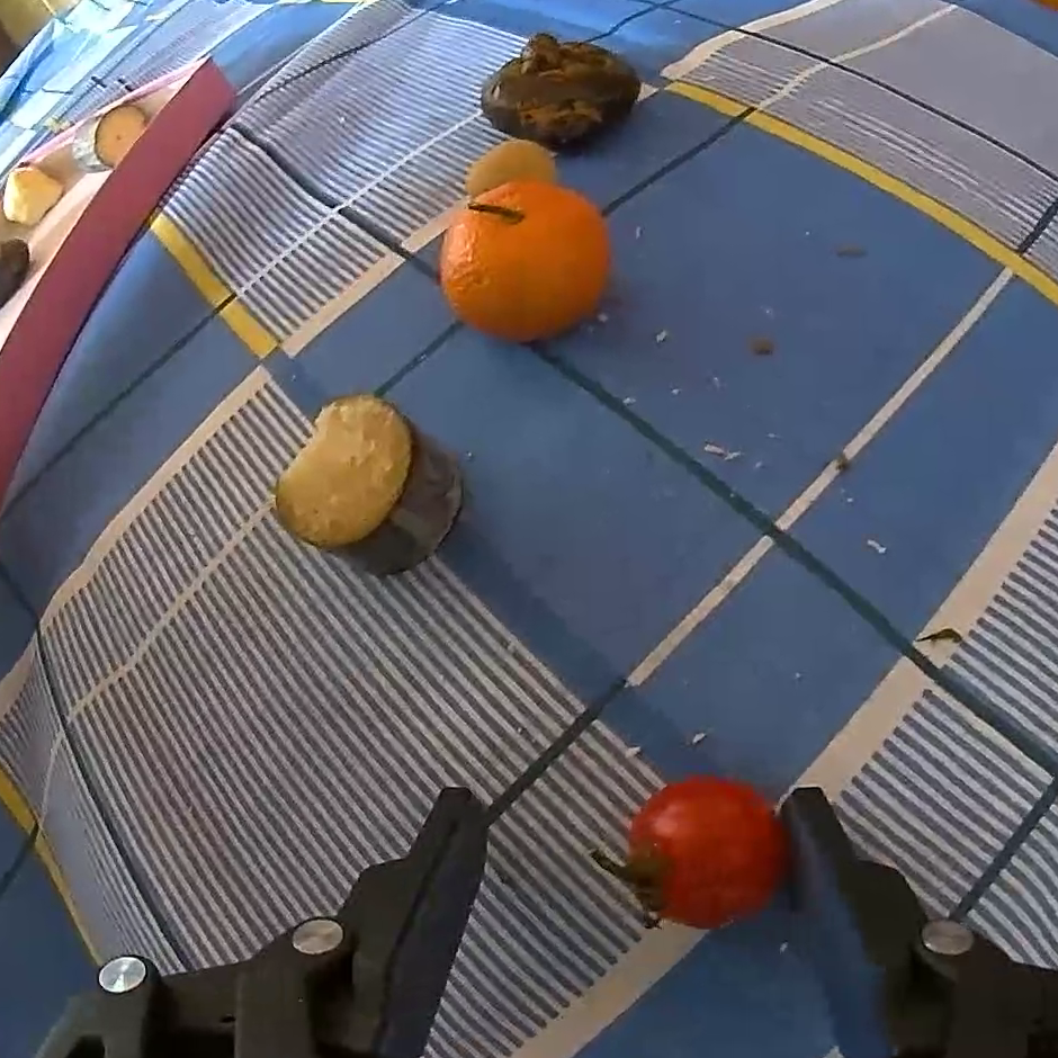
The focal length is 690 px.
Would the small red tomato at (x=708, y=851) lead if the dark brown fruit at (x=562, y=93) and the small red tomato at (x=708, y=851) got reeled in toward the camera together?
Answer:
yes
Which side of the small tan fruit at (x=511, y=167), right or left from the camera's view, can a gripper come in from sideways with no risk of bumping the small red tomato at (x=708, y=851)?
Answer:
left
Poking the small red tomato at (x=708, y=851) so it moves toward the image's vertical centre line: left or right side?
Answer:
right
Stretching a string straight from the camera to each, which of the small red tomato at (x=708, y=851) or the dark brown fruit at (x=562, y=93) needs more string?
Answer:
the dark brown fruit
